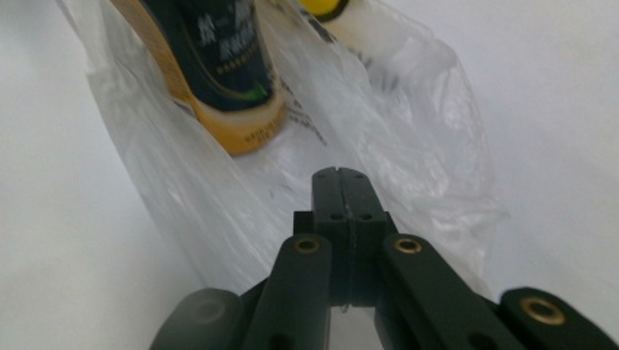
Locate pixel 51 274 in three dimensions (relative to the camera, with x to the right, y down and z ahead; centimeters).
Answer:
(-12.6, 4.9, 15.5)

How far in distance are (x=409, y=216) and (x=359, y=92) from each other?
8.1 cm

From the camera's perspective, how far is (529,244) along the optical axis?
153mm

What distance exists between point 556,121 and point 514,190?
0.059 m

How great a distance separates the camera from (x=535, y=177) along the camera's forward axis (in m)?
0.170

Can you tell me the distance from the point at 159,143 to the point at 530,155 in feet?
0.690

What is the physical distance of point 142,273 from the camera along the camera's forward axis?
15.3 centimetres

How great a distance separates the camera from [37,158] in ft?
0.622

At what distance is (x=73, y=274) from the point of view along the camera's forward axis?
154 millimetres

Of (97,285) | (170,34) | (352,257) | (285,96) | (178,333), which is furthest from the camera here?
(285,96)

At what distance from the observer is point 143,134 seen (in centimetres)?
18.7

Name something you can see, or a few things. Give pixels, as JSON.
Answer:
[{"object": "film", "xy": [219, 66]}]

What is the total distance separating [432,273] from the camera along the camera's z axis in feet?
0.200

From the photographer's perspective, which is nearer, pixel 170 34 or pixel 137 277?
pixel 170 34

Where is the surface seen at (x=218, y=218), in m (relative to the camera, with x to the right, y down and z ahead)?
(-0.046, 0.022, 0.161)

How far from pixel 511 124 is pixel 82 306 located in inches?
9.73

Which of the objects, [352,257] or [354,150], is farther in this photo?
[354,150]

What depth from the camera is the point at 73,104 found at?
20.9 centimetres
